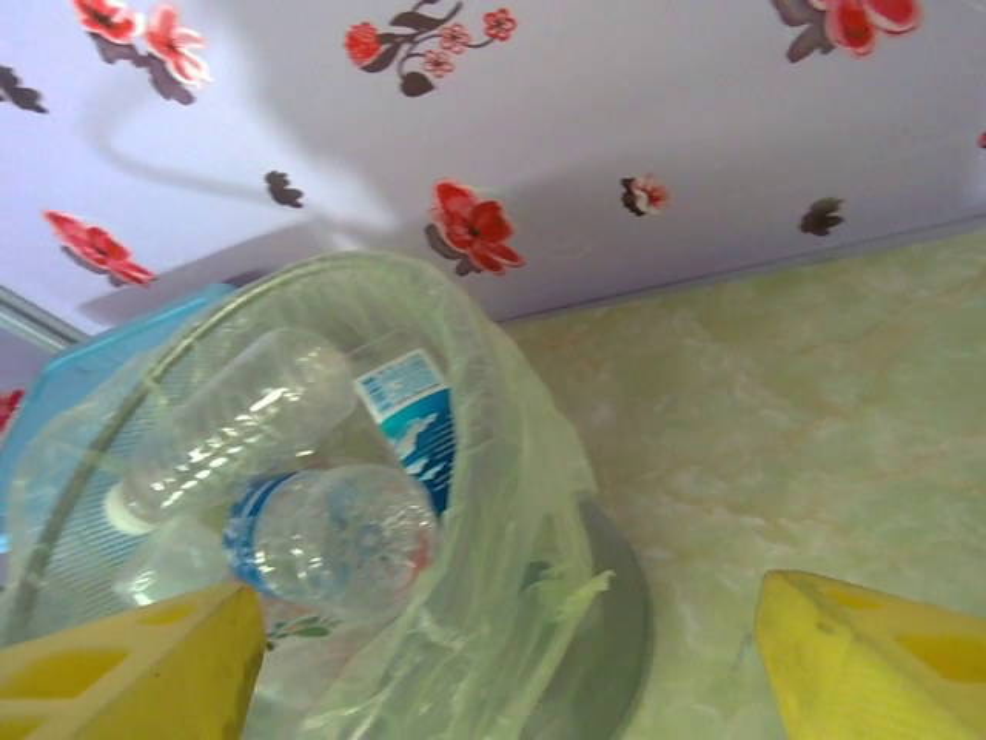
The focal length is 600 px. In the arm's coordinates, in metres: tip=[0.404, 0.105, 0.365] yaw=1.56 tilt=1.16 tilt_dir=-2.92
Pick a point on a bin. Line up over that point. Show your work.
Bin: at (527, 447)
Going straight down, the gripper lands: below the image
Gap right in the image ≈ -0.036 m
Gap up in the image ≈ 0.086 m
Image right, in the arm's axes = (cos(yaw), sin(yaw)) = (cos(1.56), sin(1.56)) = (0.011, 1.000)
Image up, in the arm's axes = (-sin(yaw), cos(yaw)) = (-1.000, 0.011)
Move = gap right × image right + gap up × image up = -0.036 × (0.011, 1.000) + 0.086 × (-1.000, 0.011) = (-0.086, -0.035) m
Goal = tip + move = (0.404, 0.105) + (-0.086, -0.035) = (0.318, 0.070) m
Length of the move = √((-0.086)² + (-0.035)²) = 0.093 m
Lined up before moving (within 0.02 m)? 0.093 ≥ 0.02, so no
